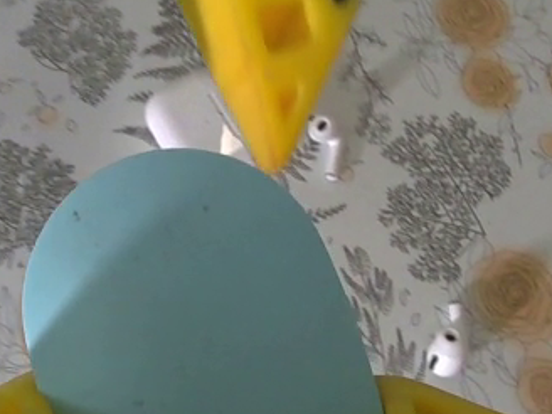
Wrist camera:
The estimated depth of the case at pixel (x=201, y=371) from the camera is 3.1 in.
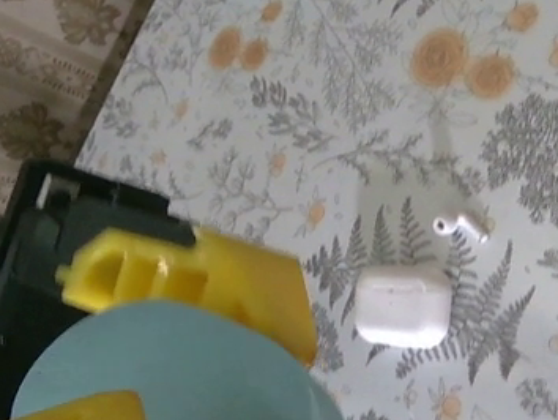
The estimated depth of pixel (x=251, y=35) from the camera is 20.3 in.
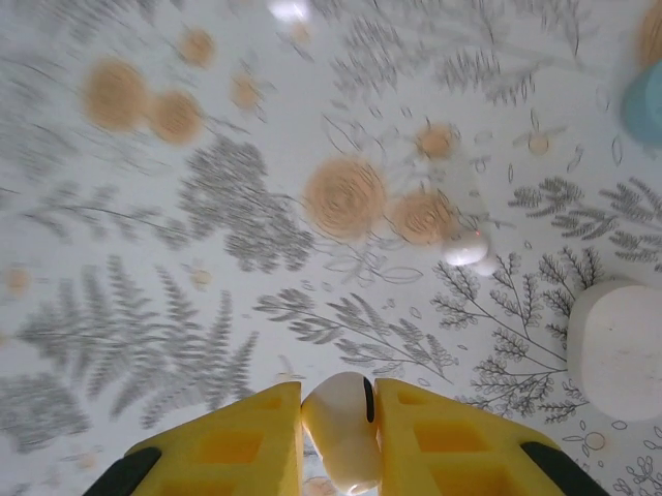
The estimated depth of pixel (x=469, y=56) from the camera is 7.7 in.
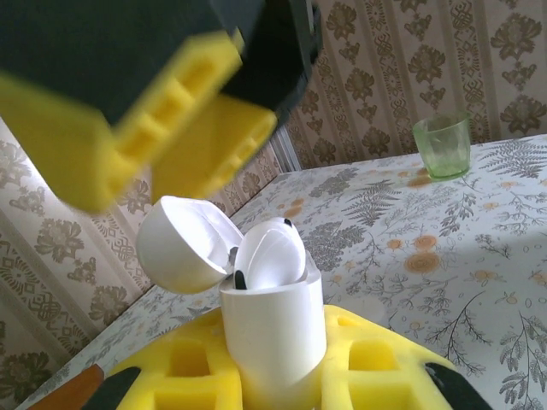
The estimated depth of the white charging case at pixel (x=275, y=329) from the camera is 2.3 in.
